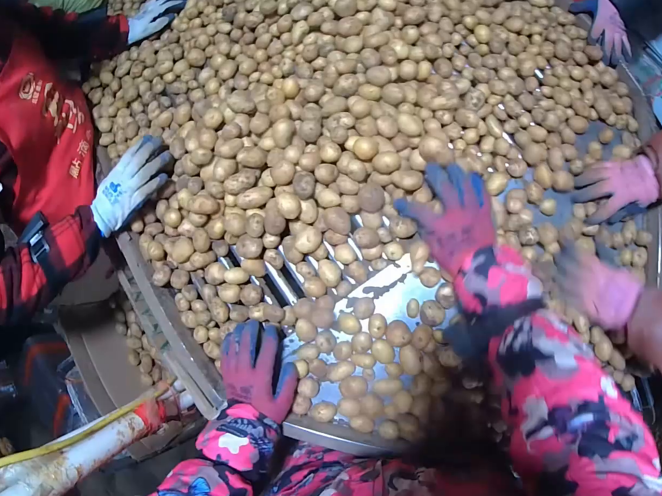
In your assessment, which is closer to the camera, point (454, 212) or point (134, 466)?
point (454, 212)

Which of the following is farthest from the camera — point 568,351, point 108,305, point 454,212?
point 108,305

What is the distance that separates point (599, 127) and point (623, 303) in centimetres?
32.7

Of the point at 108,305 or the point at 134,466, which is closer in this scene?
the point at 134,466

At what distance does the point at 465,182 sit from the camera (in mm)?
405

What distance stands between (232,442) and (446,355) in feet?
0.999

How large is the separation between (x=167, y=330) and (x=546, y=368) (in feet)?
1.665

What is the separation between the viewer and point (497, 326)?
31.6cm

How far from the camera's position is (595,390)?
19.1 centimetres

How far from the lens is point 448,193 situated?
1.324ft

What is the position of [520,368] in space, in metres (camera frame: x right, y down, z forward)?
(0.178, 0.115, 0.263)

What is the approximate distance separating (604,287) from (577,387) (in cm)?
24.1

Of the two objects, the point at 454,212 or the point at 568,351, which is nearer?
the point at 568,351

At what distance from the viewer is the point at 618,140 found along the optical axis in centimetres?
41.7

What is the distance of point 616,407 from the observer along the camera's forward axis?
0.172 meters

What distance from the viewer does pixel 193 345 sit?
1.575ft

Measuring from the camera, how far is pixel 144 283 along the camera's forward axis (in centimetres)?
47.2

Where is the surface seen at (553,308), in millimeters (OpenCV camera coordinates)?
(307, 82, 380)

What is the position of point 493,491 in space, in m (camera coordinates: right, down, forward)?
(0.146, 0.231, 0.222)

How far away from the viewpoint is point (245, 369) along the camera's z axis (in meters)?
0.424

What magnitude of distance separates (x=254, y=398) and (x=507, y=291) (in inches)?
13.49

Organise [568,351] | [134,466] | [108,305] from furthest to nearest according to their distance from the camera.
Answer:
[108,305] > [134,466] > [568,351]

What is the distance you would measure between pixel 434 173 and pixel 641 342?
0.378 meters
